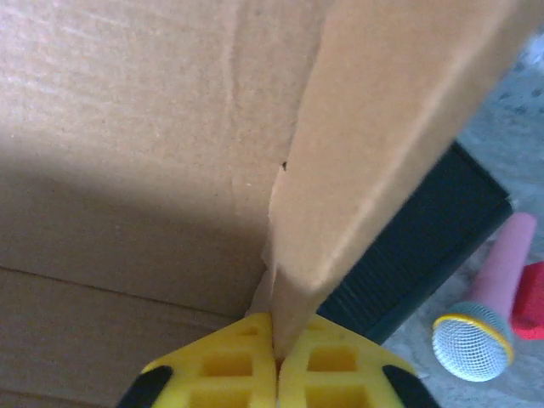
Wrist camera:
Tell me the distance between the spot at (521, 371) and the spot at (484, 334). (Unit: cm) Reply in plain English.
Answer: It's about 8.7cm.
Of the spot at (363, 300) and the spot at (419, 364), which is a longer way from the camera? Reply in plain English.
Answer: My answer is the spot at (419, 364).
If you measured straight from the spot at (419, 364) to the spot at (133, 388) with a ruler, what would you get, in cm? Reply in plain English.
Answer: About 26.8cm apart.
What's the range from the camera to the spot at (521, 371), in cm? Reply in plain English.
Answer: 27.6cm or so.
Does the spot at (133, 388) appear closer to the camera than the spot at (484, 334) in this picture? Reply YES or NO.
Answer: YES
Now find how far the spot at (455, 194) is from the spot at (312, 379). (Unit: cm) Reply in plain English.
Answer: I get 24.5cm.
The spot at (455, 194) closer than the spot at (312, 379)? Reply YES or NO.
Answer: NO
